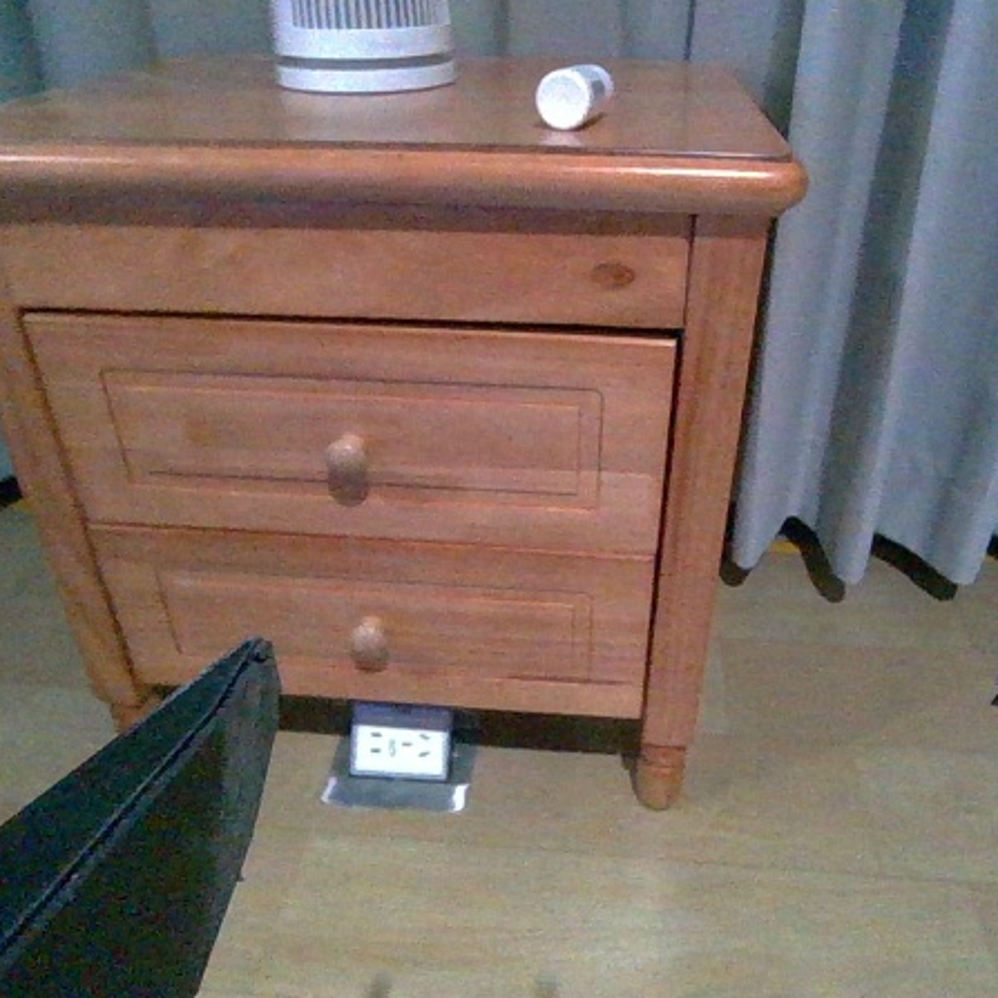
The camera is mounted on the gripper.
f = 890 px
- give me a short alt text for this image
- Wooden nightstand beside grey curtains
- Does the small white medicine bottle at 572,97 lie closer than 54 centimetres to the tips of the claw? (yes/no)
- yes
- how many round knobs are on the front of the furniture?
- There are two round knobs.
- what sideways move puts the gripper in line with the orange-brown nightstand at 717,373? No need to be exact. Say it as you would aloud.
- eight centimetres to the right
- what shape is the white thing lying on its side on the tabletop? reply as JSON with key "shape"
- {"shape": "cylinder"}
